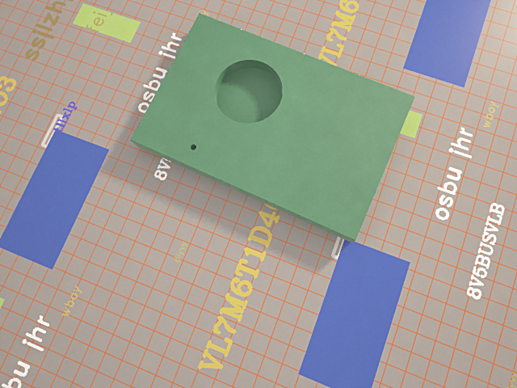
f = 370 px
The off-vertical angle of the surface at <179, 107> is 90°.
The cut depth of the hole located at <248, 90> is 1.0 cm.
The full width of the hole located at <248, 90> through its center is 4.7 cm.
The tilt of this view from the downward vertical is 11°.
